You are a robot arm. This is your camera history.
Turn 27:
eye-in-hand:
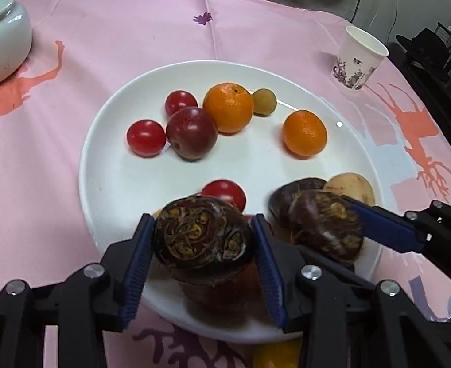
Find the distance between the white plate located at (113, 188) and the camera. 7.3 in
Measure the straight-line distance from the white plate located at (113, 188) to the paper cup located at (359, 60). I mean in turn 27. 13.3 in
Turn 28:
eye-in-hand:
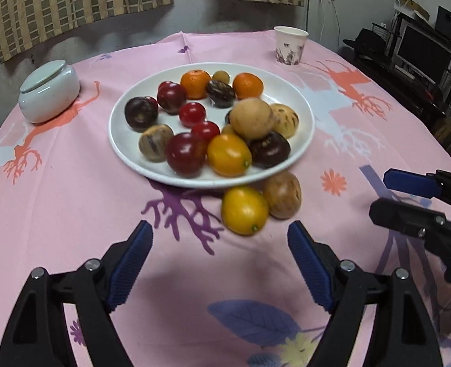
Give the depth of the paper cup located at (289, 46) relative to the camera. 13.3 in
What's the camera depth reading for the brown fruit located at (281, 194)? 6.7 in
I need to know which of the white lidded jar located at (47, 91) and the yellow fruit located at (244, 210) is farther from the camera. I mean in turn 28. The white lidded jar
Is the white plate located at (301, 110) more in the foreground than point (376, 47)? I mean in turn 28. Yep
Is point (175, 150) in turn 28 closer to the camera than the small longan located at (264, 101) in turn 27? Yep
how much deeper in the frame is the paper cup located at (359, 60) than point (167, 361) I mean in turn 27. 6.4 in
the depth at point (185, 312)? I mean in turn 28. 5.4 in
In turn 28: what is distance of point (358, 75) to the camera 14.7 in
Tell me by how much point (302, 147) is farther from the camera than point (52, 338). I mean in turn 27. 4.5 in
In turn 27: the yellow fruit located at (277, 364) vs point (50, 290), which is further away The yellow fruit located at (277, 364)
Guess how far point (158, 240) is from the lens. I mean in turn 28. 6.8 in
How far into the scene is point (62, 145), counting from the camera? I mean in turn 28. 9.1 in
